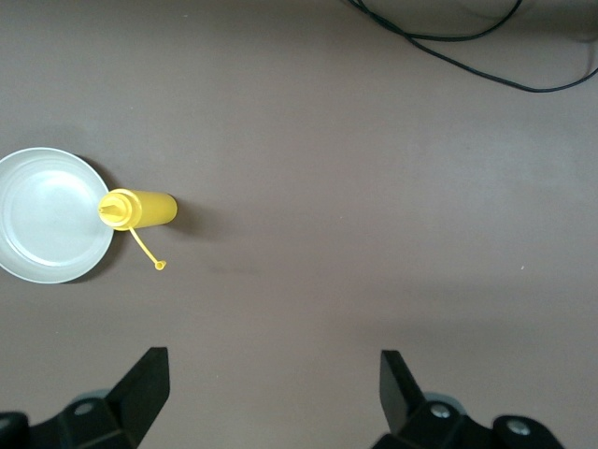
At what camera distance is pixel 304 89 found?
54.0 cm

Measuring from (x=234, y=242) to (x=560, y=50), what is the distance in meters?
0.57

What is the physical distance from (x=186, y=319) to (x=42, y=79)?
1.374 ft

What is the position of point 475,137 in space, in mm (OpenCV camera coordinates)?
(266, -135, 551)

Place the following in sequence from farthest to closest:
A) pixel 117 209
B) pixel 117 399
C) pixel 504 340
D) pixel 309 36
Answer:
pixel 504 340 > pixel 309 36 > pixel 117 209 > pixel 117 399

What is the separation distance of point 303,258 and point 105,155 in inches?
13.29

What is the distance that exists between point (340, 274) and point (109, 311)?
0.36m

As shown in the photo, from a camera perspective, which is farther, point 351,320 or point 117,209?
point 351,320

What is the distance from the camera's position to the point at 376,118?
54.5 cm

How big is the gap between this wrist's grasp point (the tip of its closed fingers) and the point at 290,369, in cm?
44.0

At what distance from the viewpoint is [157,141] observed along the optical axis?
0.54 meters

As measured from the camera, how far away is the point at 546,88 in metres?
0.55

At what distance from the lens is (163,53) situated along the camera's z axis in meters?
0.53

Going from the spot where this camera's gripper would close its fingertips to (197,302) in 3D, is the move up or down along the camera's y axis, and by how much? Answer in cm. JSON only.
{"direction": "down", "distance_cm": 5.9}

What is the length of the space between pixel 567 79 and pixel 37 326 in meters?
0.90

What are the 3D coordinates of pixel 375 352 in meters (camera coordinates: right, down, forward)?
(0.117, 0.200, 0.571)

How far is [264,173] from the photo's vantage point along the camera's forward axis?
1.796 ft

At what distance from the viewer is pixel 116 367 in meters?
0.57

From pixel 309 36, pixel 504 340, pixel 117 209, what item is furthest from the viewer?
pixel 504 340

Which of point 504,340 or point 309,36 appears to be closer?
point 309,36

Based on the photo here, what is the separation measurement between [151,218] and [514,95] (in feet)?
1.82

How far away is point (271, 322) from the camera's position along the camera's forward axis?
0.56 metres

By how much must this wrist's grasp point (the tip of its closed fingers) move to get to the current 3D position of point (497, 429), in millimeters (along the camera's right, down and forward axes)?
(63, -5, -68)

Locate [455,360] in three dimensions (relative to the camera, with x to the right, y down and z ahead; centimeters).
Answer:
(24.7, 21.5, 57.5)

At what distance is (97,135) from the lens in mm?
540

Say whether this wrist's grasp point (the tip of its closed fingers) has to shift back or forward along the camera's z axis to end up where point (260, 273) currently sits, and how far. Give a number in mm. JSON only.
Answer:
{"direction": "forward", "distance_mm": 395}
